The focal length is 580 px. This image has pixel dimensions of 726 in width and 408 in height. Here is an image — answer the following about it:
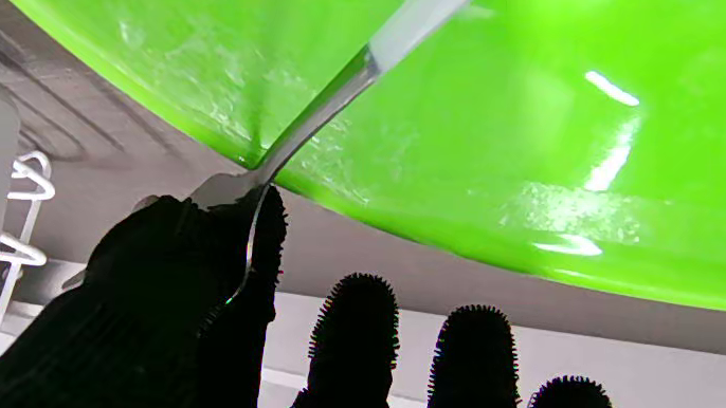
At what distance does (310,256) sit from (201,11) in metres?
0.25

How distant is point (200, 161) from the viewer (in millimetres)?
235

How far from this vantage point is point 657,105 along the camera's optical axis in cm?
10.1

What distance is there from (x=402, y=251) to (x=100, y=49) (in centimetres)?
22.2

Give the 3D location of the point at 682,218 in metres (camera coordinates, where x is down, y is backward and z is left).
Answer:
(0.003, -0.103, -0.052)

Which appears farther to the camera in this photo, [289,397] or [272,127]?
[289,397]

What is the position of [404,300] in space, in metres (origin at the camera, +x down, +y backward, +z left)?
(0.061, -0.362, -0.024)

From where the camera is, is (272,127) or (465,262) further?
(465,262)

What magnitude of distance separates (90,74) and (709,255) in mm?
181

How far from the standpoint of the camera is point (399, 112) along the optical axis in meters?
0.10

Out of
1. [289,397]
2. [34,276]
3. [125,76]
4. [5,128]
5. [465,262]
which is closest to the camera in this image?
[125,76]

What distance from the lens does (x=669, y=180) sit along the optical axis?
10.3 cm

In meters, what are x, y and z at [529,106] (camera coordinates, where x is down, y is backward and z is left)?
(-0.016, -0.101, -0.027)

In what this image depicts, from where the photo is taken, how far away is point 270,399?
1.211 ft

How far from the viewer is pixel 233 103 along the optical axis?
3.43 inches

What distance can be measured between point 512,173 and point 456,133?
0.040ft

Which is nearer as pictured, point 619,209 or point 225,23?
point 225,23

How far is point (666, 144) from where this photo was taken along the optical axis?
0.10m

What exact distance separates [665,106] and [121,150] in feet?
0.69

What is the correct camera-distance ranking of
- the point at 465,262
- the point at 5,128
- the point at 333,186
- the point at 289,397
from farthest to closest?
the point at 289,397
the point at 465,262
the point at 5,128
the point at 333,186

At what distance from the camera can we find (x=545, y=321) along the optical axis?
0.34 meters

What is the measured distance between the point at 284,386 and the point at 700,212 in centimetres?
31.4

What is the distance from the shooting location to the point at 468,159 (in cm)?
10.2
